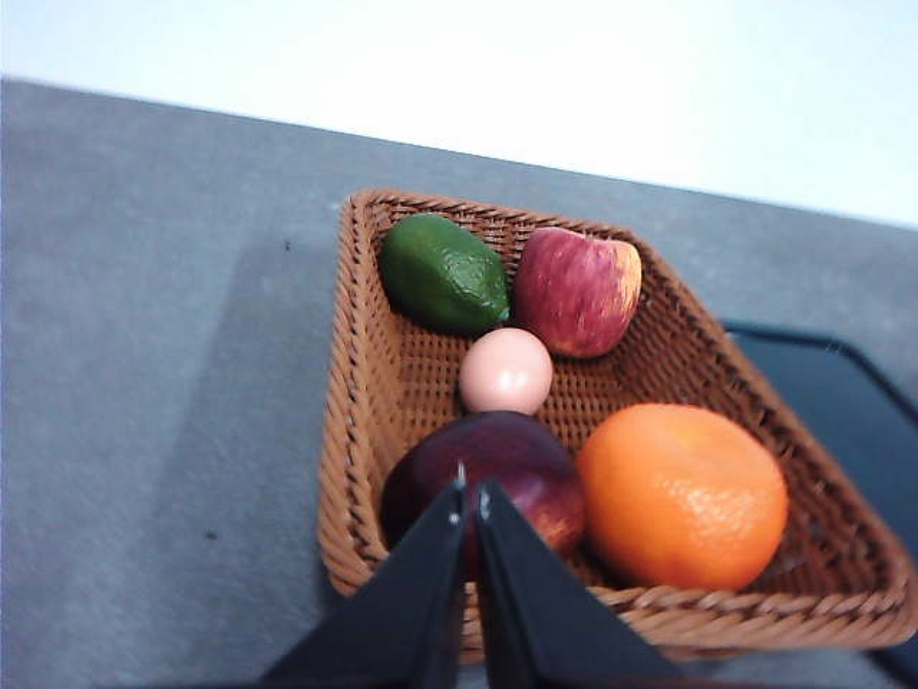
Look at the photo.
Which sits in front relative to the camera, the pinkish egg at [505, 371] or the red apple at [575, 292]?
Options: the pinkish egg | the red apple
the pinkish egg

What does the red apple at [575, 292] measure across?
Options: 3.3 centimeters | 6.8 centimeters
6.8 centimeters

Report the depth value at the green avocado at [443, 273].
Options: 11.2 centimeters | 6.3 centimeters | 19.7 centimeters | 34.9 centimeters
34.9 centimeters

